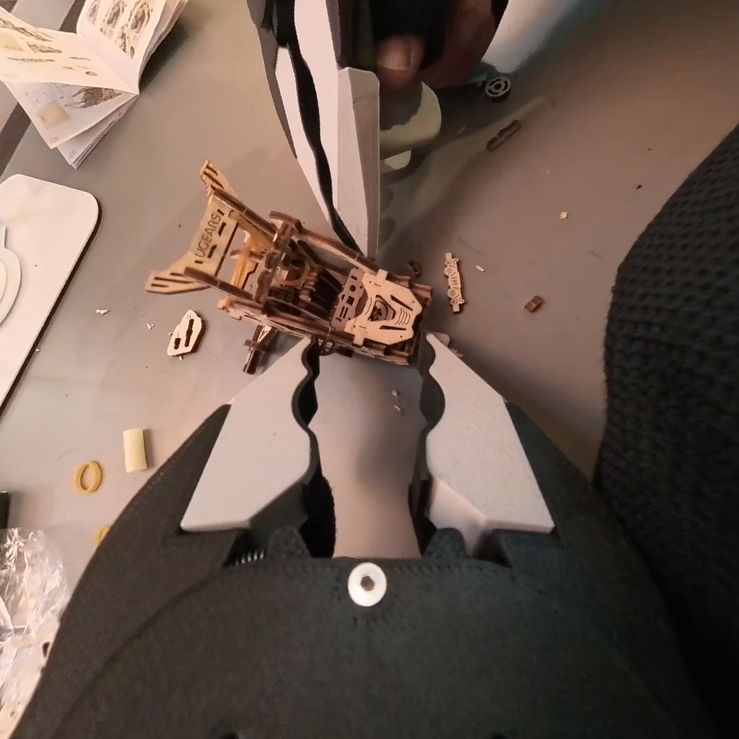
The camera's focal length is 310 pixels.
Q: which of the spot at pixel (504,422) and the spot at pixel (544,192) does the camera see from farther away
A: The spot at pixel (544,192).
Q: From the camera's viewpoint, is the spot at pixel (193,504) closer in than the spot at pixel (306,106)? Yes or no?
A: Yes.
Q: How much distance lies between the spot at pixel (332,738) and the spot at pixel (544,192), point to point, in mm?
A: 202 millimeters.
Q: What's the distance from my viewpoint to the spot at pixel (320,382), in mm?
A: 172 millimeters.
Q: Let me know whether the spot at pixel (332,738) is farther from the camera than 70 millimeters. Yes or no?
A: No.
